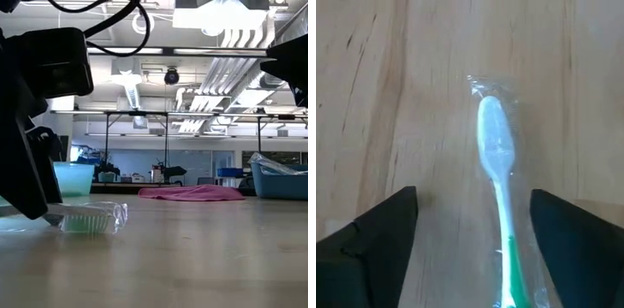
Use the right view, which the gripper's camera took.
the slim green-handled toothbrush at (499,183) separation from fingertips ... 1.3cm.
